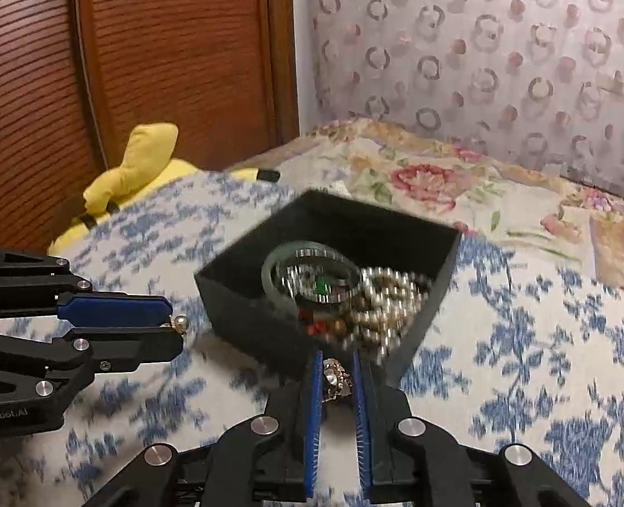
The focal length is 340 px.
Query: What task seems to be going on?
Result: Grippers seem to be handling small pieces of jewelry near an open box.
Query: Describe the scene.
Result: An open black box holding bangles and strings of pearl-like beads sits on blue-and-white floral fabric. Black gripper jaws with blue pads reach in from the left and bottom, with a small piece of jewelry at the tips of the lower one. Behind are more flowered fabric, something yellow, a brown slatted door and a patterned curtain.
Query: In this image, which is closer: the floral quilt near (451,183) or the spot at (306,101)?
Result: The floral quilt near (451,183)
Query: If you measured straight from the black box near (250,306) to the floral quilt near (451,183) with a ruler, what would you get? A rough figure will do. Spell it out.
Result: One hundred one centimetres
Query: Is the spot at (517,35) nearer the camera than the spot at (328,459) is? (yes/no)
Result: No
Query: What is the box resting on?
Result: Blue-and-white floral fabric
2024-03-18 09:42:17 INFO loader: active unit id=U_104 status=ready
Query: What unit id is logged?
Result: U_104
Query: The yellow plush toy near (139,178) is how far from the camera? A rough figure will do. Spell it out.
Result: Sixty-two centimetres
